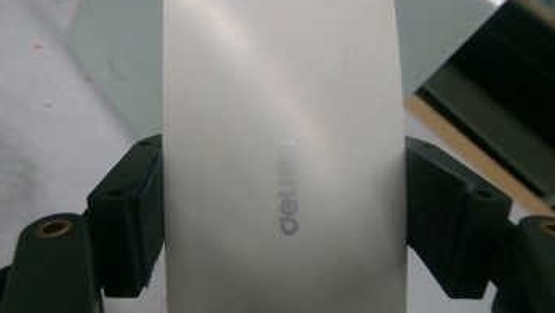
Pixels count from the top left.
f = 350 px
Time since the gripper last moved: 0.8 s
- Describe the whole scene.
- A pale, smooth object with a small logo sits between two black gripper jaws in the middle of the view. Behind it is a light surface with a few small reddish specks at the left. A dark object with a tan edge is at the right.
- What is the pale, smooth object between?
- The two black gripper jaws
- Nearer to camera: the point at <154, 296>, or the point at pixel <283, 141>?
- the point at pixel <283, 141>
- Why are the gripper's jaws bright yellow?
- They aren't yellow; the gripper's jaws are black.
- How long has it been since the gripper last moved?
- It has been 0.8 s since the gripper last moved.
- dist the point at <269, 170> to the point at pixel <283, 141>?
- 8 mm
